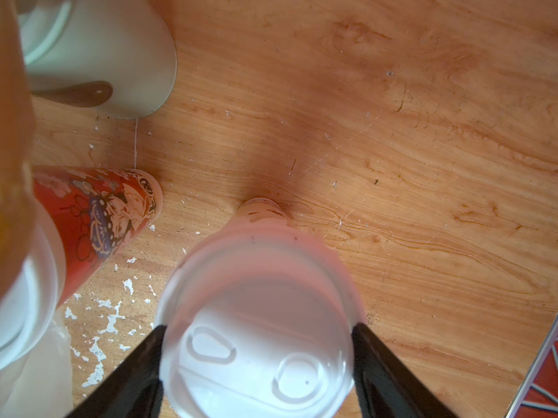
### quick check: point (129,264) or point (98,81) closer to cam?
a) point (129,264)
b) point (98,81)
b)

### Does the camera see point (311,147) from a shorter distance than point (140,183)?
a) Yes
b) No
b)

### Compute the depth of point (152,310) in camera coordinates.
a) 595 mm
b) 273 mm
b)

